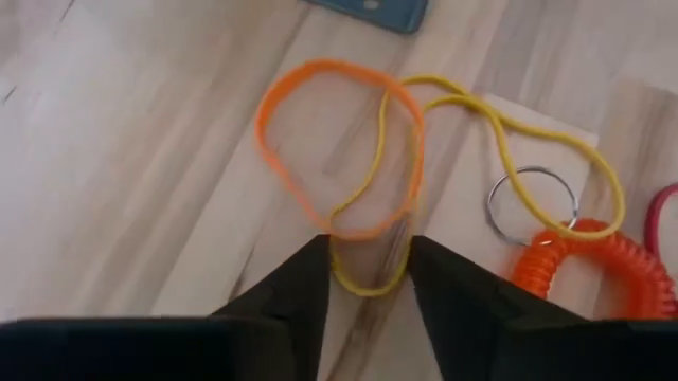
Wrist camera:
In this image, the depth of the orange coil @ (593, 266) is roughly 3.7 inches.
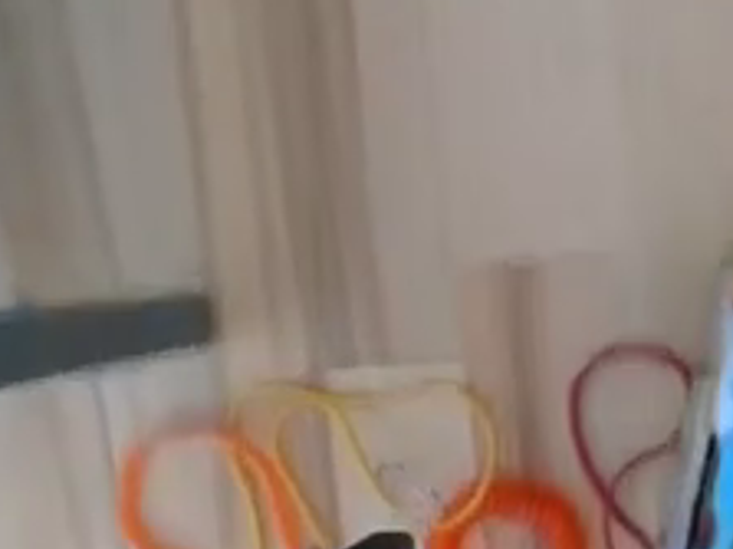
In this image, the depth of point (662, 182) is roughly 10.4 inches.
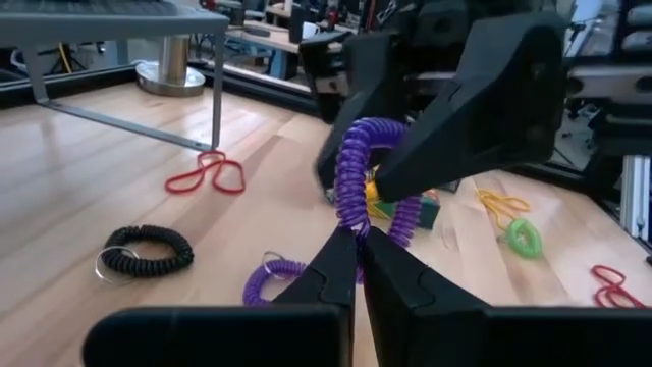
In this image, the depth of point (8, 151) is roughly 11.1 inches.
